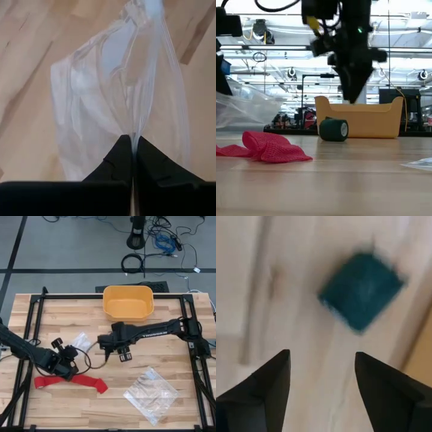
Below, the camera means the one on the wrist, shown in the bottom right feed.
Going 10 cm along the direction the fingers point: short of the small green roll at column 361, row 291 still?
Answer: no
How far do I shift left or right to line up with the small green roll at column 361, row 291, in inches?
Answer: right by 1.4
